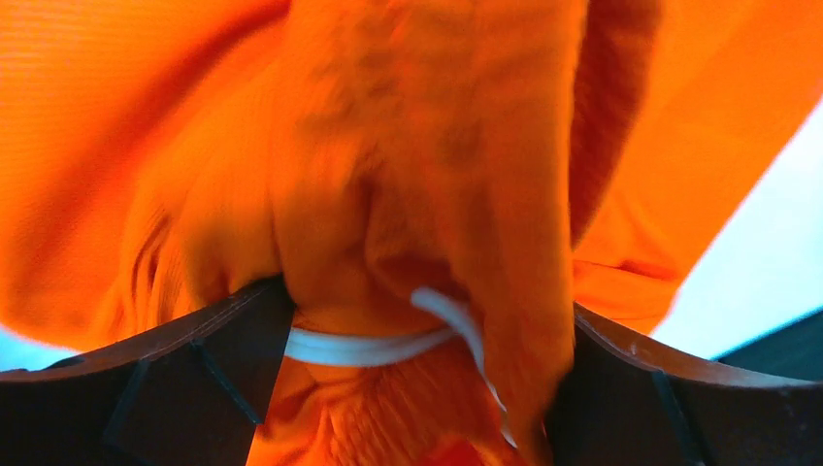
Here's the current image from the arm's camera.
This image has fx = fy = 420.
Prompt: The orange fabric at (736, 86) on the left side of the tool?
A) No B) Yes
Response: A

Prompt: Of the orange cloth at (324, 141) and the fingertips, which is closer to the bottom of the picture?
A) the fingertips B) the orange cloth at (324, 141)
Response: A

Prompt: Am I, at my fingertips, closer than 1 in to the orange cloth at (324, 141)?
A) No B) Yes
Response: A

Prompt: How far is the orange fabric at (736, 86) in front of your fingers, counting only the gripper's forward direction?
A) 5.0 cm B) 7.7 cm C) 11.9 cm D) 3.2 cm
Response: B

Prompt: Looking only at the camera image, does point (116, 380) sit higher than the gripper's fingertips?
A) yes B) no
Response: B

